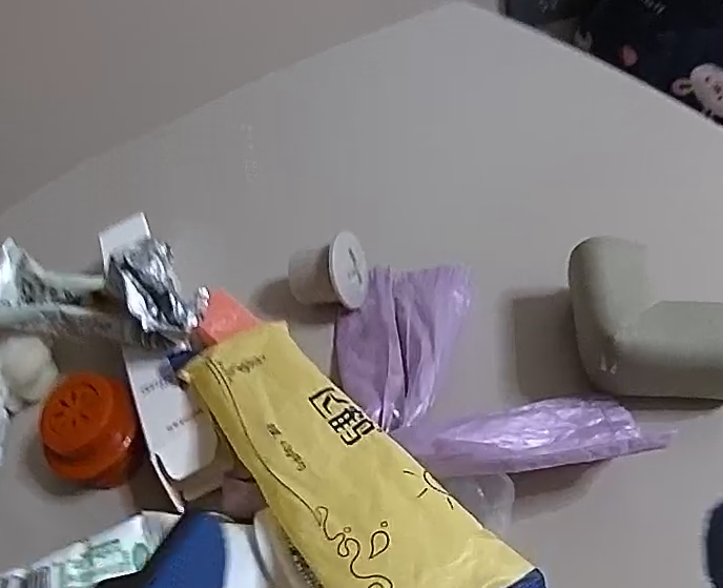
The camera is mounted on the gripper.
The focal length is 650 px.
**Between point column 332, row 281 and point column 290, row 291, what's the distance? (Unit: centimetres) Tell me briefly.**
It's about 4.1 cm.

**Tell me if point column 290, row 291 is farther away than point column 397, row 479. Write 1 for yes and 0 for no.**
1

**How far would I have to move to get from point column 449, row 479 to point column 397, row 479 in a straight line? (Unit: centimetres) Tell me briefly.**
approx 2.8 cm

